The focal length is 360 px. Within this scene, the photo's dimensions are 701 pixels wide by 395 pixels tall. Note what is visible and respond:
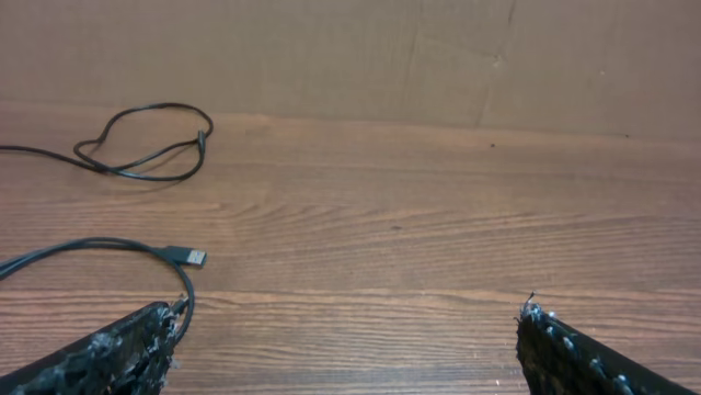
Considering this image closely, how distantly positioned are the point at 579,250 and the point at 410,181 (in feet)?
0.683

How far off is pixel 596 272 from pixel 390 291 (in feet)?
0.727

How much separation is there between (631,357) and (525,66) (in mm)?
474

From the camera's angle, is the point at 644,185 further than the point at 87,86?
No

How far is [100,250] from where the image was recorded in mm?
321

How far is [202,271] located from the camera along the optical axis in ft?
1.027

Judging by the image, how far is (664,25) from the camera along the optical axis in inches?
22.68

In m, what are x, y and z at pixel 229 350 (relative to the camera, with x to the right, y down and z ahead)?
(-0.089, 0.110, 0.256)

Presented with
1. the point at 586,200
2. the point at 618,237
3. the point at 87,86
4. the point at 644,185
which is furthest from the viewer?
the point at 87,86

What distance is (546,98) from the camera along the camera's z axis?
2.063 feet

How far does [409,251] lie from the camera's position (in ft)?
1.182

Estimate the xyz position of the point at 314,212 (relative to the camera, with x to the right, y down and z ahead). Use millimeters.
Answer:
(-41, 15, 398)

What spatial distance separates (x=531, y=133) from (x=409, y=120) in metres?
0.229

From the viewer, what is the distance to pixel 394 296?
1.020ft

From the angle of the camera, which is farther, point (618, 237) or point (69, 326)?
point (618, 237)

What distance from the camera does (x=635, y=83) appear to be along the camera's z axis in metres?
0.627

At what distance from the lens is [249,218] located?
37.6 centimetres
